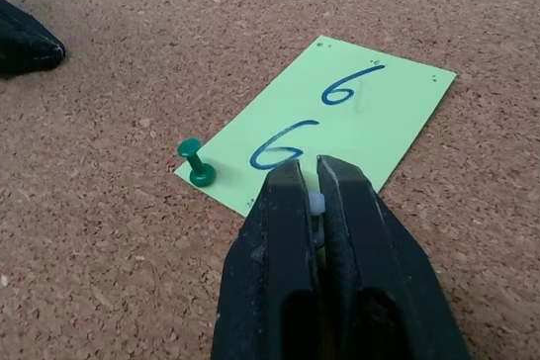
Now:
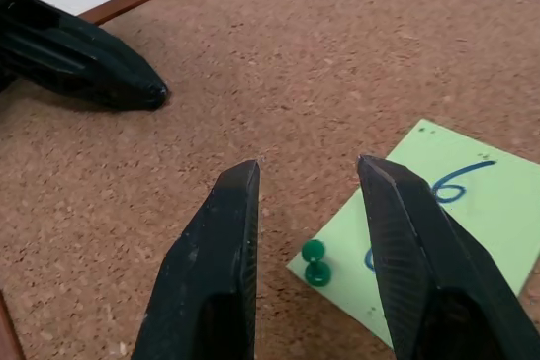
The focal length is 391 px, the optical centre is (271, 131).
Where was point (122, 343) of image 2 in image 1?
[3, 276]
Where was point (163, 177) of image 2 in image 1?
[49, 123]
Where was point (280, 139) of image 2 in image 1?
[168, 72]
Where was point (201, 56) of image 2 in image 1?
[89, 14]
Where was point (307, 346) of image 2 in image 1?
[192, 238]
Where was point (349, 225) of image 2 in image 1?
[234, 130]
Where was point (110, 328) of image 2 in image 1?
out of view
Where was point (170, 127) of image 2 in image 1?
[56, 78]
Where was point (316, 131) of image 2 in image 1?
[204, 58]
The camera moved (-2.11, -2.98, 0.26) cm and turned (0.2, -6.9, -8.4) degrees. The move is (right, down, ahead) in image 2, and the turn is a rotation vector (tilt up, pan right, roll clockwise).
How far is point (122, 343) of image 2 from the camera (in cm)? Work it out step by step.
In image 1: (3, 276)
Lens distortion: small
With the camera's turn undone = (3, 276) rotated by (-0.2, 6.9, 8.4) degrees = (50, 232)
Shift in y = 232 - 343 = -111 px
Pixels from centre = 232 - 131 = 101 px
Depth = (focal length × move down - pixels from centre × move ahead) / shift = (391 × (-2.98) - 101 × 0.26) / (-111) = (-1165.18 - 26.26) / (-111) = -1191.44 / (-111) = 10.7 cm
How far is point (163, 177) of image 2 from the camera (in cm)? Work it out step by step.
In image 1: (49, 123)
Lens distortion: small
With the camera's turn undone = (49, 123) rotated by (-0.2, 6.9, 8.4) degrees = (111, 98)
Shift in y = 98 - 177 = -79 px
Pixels from centre = 98 - 131 = -33 px
Depth = (focal length × move down - pixels from centre × move ahead) / shift = (391 × (-2.98) - (-33) × 0.26) / (-79) = (-1165.18 - (-8.58)) / (-79) = -1156.6 / (-79) = 14.6 cm
